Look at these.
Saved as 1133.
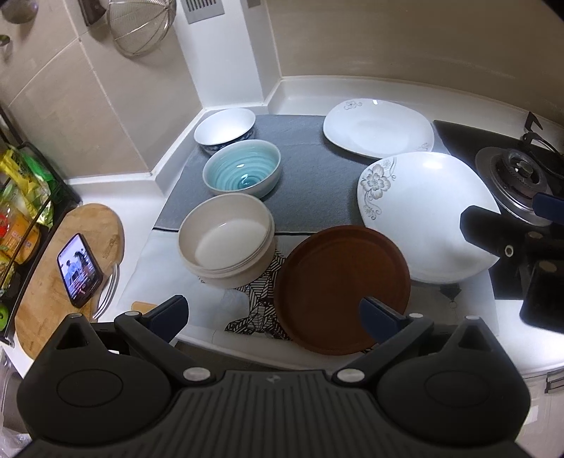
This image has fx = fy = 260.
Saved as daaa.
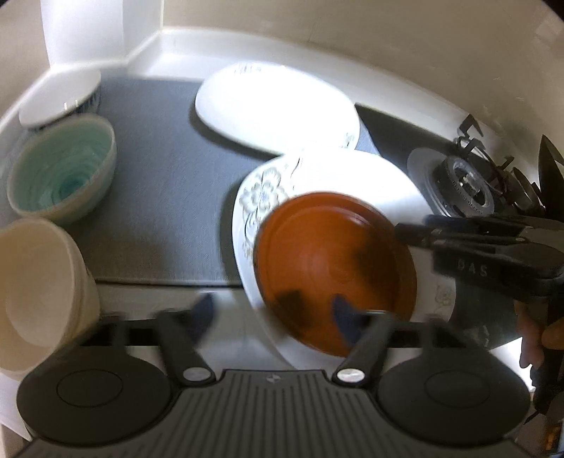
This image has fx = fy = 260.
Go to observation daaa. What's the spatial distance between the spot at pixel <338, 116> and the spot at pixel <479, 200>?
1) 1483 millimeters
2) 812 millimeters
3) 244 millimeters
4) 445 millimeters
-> 3
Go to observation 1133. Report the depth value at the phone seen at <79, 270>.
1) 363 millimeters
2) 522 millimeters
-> 1
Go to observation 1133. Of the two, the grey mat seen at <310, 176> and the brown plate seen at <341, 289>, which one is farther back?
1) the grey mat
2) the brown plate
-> 1
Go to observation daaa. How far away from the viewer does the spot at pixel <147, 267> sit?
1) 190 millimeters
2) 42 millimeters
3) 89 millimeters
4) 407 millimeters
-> 1
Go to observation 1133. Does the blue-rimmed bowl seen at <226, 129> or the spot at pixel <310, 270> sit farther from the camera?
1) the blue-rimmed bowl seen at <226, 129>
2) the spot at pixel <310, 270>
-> 1
